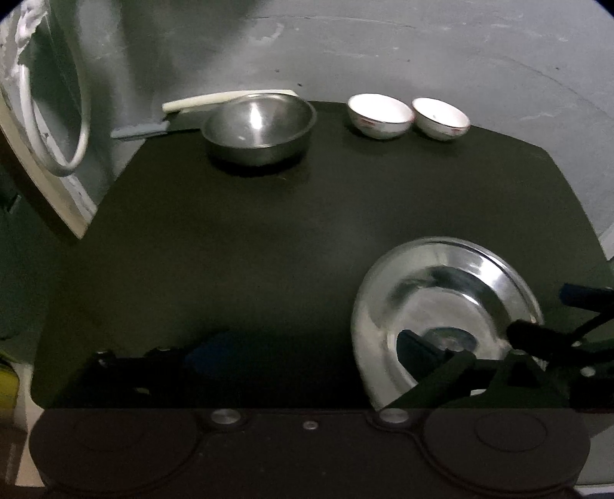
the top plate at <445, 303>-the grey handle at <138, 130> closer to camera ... The top plate.
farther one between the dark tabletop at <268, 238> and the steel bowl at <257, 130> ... The steel bowl.
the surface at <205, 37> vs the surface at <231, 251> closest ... The surface at <231, 251>.
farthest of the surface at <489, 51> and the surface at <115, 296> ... The surface at <489, 51>.
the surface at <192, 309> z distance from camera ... 21.8 centimeters.
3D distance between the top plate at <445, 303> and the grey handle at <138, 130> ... 45.6 centimeters.
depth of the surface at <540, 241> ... 26.3 centimeters.
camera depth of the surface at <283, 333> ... 21.0 centimeters.
